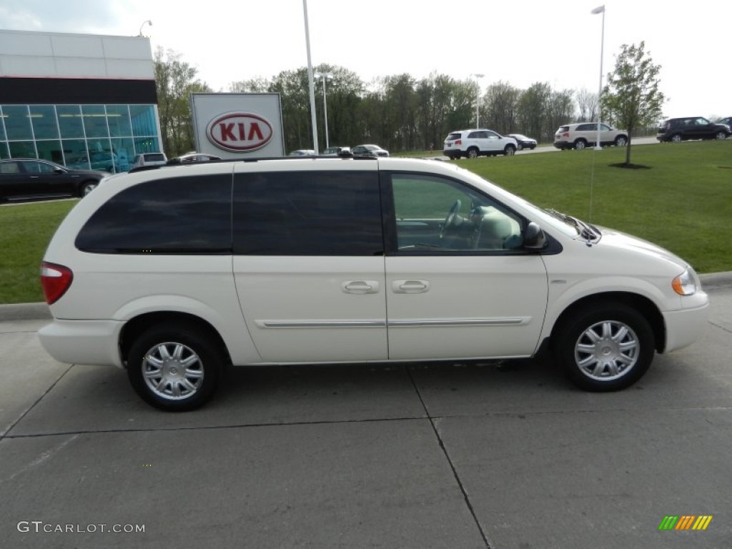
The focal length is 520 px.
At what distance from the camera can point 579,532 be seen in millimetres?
2531

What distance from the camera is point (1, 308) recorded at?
20.2ft

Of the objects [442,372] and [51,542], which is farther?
[442,372]

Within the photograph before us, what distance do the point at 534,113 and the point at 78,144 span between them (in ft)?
201

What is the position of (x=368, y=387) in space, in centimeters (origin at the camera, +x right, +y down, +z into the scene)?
(2, 91, 423)

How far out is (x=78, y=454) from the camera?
11.0ft

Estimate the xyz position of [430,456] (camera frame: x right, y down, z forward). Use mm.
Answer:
(397, 1117, 3219)

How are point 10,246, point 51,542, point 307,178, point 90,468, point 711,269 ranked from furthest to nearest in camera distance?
point 10,246 > point 711,269 > point 307,178 > point 90,468 > point 51,542

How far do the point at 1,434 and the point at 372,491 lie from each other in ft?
8.83

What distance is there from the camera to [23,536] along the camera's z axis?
263cm

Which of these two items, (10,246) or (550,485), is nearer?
(550,485)

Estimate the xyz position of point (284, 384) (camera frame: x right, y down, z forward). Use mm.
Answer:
(-677, 908, 4340)

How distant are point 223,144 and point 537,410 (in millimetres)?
7259

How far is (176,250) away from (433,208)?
1.96m

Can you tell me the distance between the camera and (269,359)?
3.89 m

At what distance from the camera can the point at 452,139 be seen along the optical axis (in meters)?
30.5

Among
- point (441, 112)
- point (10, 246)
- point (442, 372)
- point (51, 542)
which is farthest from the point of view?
point (441, 112)

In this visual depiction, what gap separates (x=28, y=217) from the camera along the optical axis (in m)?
10.6

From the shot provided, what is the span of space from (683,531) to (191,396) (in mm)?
3144

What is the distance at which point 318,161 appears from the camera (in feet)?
12.8

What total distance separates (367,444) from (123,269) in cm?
206

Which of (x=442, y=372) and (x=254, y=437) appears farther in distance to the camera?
(x=442, y=372)

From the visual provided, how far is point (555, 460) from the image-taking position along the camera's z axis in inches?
123
